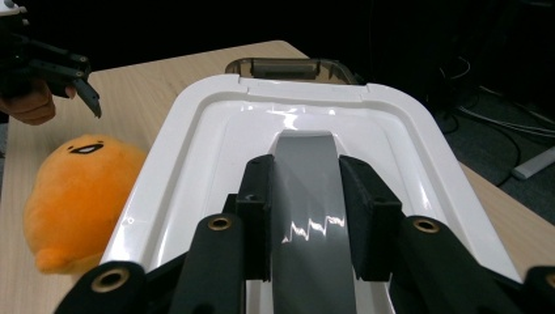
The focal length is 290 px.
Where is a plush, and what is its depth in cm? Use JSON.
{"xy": [80, 196], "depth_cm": 24.4}
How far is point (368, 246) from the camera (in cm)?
7.4
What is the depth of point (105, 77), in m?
0.579
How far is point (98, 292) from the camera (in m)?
0.051
